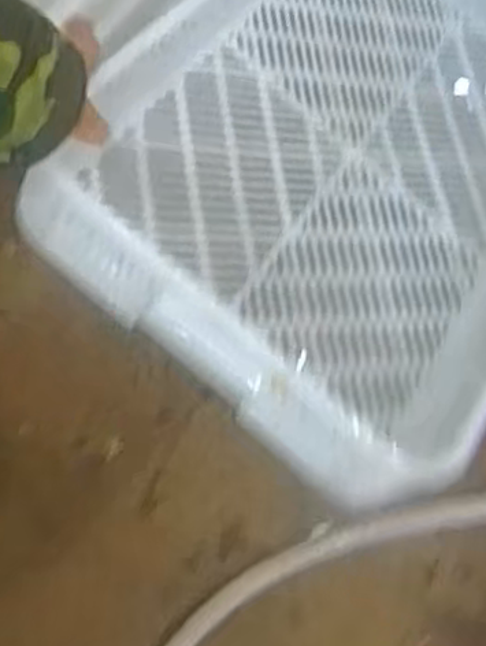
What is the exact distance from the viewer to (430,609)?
1.051m

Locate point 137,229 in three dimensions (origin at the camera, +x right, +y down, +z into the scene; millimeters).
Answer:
(-73, -66, 663)

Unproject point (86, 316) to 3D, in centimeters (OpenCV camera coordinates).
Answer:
(-17.2, -1.0, 107.5)

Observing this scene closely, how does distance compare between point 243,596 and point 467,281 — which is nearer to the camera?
point 467,281

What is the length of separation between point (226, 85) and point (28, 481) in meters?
0.526

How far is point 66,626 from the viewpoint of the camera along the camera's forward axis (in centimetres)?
110.5

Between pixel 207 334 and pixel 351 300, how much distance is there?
18.2 cm

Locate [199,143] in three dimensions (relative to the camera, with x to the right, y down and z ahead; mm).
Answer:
(-38, -156, 811)

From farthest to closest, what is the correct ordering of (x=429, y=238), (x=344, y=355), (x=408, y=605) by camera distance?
(x=408, y=605) > (x=429, y=238) > (x=344, y=355)

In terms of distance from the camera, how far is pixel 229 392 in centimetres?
70.5

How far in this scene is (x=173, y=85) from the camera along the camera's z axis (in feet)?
2.666

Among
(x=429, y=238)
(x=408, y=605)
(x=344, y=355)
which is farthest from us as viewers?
(x=408, y=605)

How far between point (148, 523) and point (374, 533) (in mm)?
250

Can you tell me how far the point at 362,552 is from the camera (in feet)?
3.490

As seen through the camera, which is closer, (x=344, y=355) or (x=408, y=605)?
(x=344, y=355)

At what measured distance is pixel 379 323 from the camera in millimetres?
814

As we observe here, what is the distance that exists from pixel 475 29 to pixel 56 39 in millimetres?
591

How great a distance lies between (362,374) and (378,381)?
0.016 m

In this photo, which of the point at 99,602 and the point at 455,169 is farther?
the point at 99,602

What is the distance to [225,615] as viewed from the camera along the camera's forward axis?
3.549ft

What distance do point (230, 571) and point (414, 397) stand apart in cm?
38.3

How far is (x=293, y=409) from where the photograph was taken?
0.690 m

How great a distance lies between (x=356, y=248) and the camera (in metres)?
0.831
